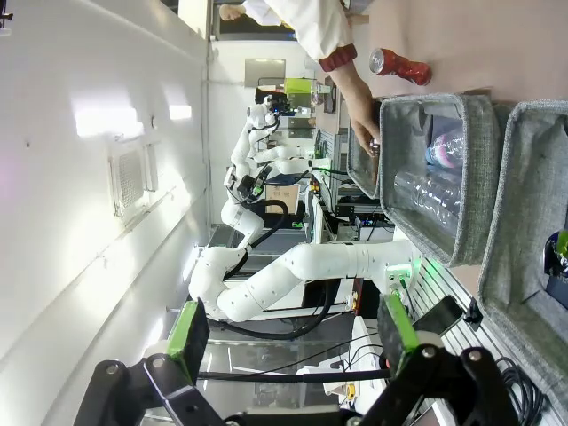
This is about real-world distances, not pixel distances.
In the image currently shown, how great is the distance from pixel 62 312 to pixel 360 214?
2.374 m

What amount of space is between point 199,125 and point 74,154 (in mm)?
3687

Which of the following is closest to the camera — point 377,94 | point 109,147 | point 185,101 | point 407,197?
point 407,197

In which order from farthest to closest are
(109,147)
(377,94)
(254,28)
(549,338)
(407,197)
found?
1. (254,28)
2. (109,147)
3. (377,94)
4. (407,197)
5. (549,338)

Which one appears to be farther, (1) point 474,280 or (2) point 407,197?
(2) point 407,197

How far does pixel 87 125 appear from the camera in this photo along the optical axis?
2144mm

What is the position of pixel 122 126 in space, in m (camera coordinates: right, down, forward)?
(-1.571, -0.906, 2.739)

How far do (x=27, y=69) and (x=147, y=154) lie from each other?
6.498 ft

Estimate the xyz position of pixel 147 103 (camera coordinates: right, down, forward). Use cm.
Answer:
(-157.1, -134.3, 329.2)

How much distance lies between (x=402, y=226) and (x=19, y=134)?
2044 mm

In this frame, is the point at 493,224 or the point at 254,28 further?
the point at 254,28

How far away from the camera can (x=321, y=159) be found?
2362 millimetres

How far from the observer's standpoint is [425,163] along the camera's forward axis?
1.905 feet

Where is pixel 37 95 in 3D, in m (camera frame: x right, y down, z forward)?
(-1.589, -0.803, 1.508)

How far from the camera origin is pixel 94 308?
84.53 inches

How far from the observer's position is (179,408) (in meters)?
0.071

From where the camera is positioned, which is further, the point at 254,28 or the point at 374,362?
the point at 254,28

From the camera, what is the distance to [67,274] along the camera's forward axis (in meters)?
1.859

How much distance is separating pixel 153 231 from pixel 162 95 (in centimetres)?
178.4

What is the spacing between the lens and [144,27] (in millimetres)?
2983

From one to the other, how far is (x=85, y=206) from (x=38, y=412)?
155.9 cm

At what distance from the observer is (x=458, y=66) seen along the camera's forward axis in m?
0.449

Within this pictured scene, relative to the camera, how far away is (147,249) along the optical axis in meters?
3.268
